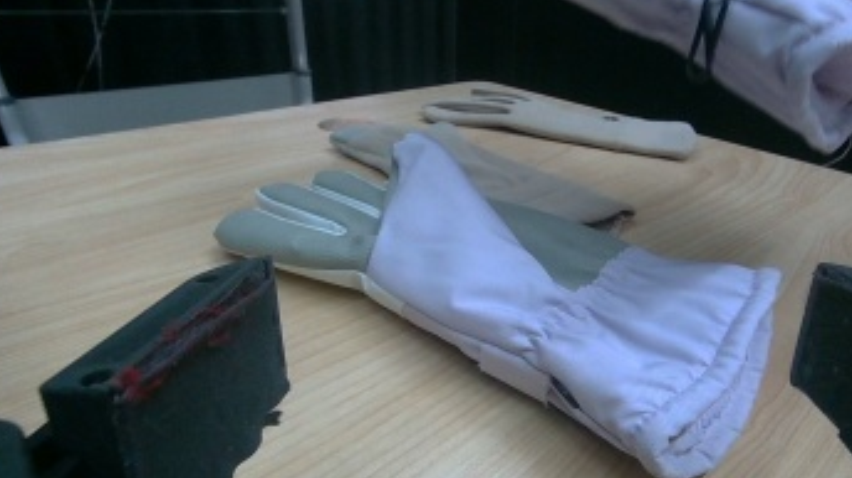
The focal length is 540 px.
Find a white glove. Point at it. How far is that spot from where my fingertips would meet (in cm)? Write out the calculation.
Where the fingertips would meet: pixel (534, 298), depth ≈ 11.4 cm
White glove: pixel (625, 333), depth ≈ 18.6 cm
Forward = object depth - fingertip depth = 18.6 - 11.4 = 7.2 cm
Right of the fingertips ≈ 3.8 cm
Down from the fingertips ≈ 1.7 cm
Total distance = √(forward² + right² + down²) = √(7.2² + 3.8² + 1.7²) = 8.3 cm
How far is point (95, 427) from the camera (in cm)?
5.4
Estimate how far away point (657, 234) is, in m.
0.313
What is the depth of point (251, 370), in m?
0.076
